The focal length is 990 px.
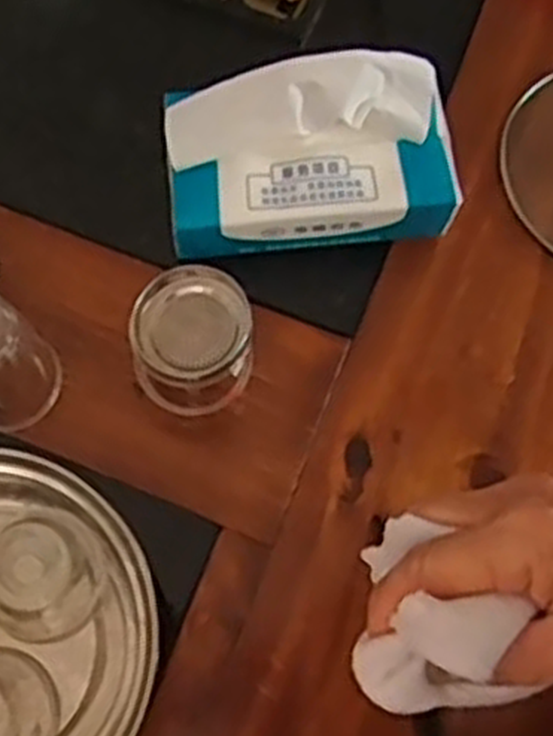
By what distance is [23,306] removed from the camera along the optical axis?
0.562 m

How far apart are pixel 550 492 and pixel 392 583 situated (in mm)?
64

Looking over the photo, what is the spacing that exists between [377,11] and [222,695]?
424 mm

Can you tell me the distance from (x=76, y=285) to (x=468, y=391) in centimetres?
23.1

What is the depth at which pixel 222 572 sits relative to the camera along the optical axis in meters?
0.520

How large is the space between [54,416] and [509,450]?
247mm

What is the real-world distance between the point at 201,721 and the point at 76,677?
6.7cm

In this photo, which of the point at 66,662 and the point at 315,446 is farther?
the point at 315,446

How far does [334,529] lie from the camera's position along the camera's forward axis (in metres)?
0.526

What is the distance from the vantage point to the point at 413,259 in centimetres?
58.1

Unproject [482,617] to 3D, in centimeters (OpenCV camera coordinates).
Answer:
(6.7, 8.1, 33.5)

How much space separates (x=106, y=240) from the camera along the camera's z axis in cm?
58.2

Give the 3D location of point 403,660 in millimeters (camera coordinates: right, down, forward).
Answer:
(44, 101, 357)

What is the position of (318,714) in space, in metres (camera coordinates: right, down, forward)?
(0.020, 0.167, 0.500)

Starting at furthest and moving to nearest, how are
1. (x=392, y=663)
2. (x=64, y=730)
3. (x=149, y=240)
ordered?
1. (x=149, y=240)
2. (x=64, y=730)
3. (x=392, y=663)

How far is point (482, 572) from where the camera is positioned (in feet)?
1.111

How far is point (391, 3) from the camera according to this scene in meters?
0.632

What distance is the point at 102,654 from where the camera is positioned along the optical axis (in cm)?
47.8

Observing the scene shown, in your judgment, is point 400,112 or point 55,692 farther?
point 400,112

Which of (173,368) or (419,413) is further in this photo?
(419,413)

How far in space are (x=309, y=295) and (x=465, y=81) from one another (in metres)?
0.177

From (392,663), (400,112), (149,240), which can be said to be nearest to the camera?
(392,663)

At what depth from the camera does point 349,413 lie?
1.801 ft
